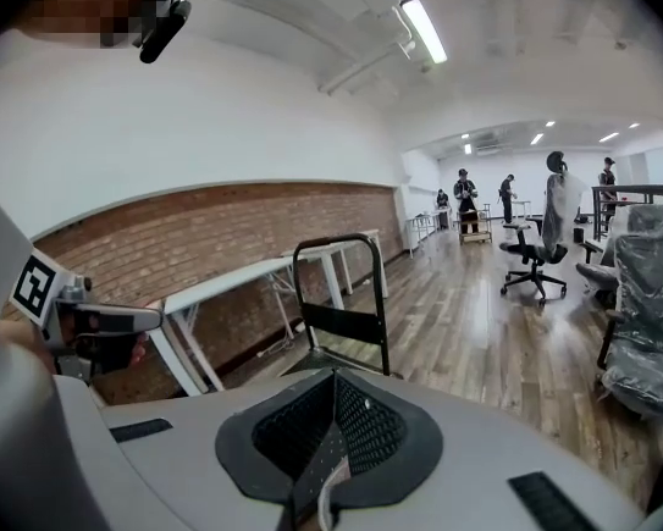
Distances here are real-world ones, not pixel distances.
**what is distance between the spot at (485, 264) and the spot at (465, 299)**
Close to 1.16m.

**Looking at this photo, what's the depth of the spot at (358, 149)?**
Around 2.48m.

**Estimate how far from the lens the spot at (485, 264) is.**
Somewhere near 2.13m.

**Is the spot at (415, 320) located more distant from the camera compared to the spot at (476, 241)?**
No.

